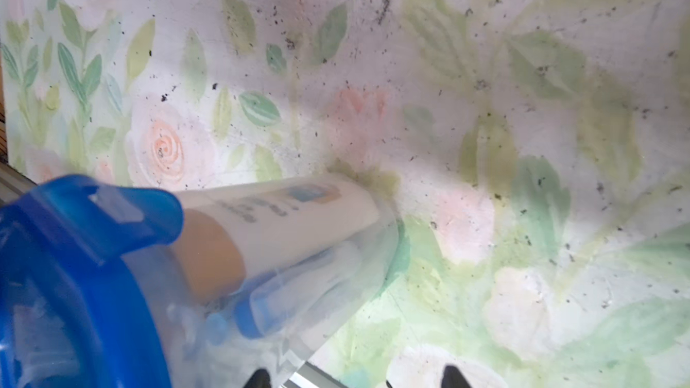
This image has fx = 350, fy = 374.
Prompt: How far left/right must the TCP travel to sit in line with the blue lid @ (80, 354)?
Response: 2.6 inches to the left

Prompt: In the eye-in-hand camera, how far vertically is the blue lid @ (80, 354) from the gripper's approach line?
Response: 0.7 inches up

